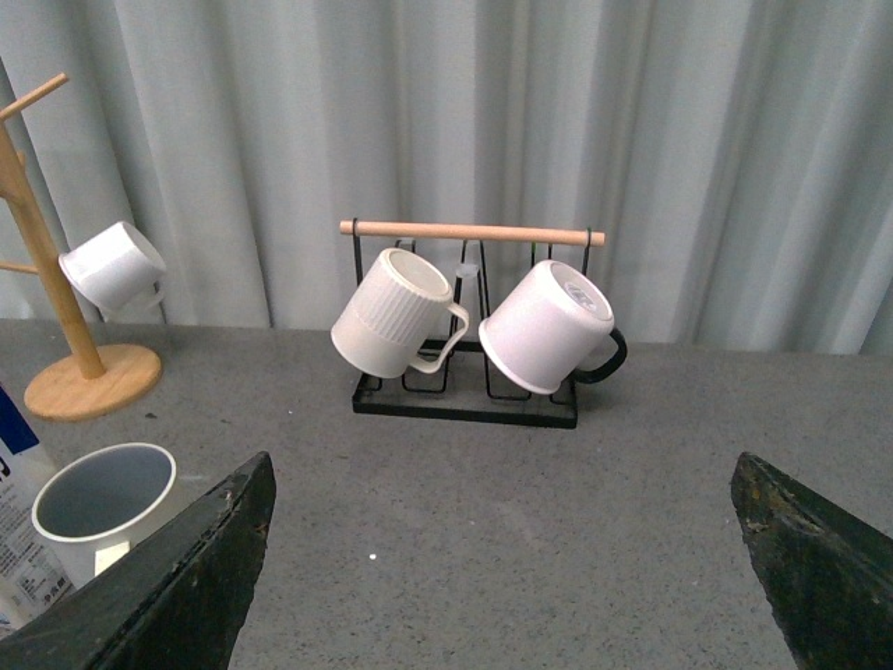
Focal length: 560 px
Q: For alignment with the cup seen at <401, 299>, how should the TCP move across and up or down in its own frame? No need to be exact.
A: Move the gripper 5 centimeters left and 14 centimeters down.
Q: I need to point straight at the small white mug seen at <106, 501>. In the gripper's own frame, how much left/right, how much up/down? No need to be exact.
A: Shift 24 centimeters left and 21 centimeters down.
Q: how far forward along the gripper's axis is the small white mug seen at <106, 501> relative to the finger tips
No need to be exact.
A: 19 centimeters or so.
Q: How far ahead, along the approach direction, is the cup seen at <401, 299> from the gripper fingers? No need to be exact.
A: Roughly 35 centimeters.
